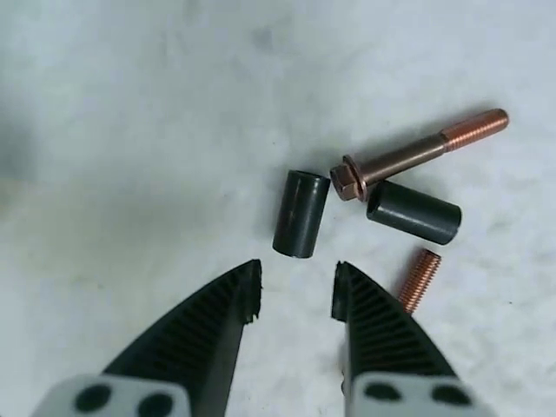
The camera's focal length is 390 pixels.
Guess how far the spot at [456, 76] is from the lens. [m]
0.168 m
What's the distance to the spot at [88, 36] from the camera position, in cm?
17.1 cm
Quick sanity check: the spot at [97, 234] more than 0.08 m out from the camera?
yep
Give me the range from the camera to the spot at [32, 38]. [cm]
17.1 cm
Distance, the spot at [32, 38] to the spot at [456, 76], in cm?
18.4 cm
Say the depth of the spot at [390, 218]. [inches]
6.5 in
